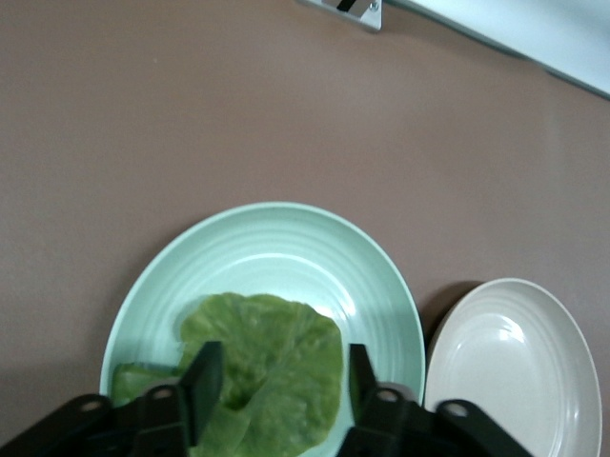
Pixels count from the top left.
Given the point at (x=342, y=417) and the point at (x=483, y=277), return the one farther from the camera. The point at (x=483, y=277)
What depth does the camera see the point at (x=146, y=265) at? Approximately 211 millimeters
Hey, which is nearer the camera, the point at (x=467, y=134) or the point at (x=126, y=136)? The point at (x=126, y=136)
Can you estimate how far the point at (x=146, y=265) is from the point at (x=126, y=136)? Approximately 78 millimeters
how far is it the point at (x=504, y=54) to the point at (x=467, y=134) Approximately 129 millimeters
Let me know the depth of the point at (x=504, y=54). Approximately 400 millimeters
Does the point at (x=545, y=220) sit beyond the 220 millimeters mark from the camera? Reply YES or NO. YES
